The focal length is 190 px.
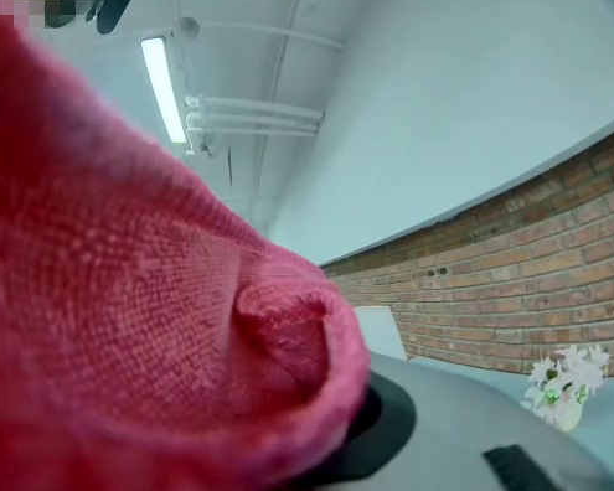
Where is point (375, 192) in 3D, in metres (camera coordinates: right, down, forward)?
(0.408, -0.312, 1.066)

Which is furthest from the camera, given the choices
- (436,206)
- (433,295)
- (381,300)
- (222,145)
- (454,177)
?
(222,145)

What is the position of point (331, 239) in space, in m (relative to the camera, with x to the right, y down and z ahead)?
(0.214, -0.048, 1.605)

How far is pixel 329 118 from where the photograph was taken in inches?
60.28

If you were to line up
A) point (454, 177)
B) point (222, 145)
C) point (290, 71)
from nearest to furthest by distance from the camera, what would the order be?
point (454, 177), point (290, 71), point (222, 145)

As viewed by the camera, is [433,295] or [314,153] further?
[314,153]

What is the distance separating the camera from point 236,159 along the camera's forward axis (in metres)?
2.509

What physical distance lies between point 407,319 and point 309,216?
4.652 feet

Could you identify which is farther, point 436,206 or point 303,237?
point 303,237

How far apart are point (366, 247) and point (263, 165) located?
2.209 meters

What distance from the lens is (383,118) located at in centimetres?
92.8

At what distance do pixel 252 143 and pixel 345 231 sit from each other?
6.077ft

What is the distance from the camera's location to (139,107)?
1289mm

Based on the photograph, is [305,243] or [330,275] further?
[305,243]

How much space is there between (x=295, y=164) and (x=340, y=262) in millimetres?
1560

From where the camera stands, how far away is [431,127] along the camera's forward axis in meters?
0.666

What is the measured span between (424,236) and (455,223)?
186 millimetres

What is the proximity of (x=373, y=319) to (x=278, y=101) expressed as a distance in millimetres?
2163

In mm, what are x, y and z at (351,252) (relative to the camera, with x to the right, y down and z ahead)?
(326, 50, 1350)

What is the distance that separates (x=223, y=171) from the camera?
7.746 feet

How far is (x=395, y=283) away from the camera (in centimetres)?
111.1

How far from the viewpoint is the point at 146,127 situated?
1544mm

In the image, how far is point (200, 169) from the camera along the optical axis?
7.201ft
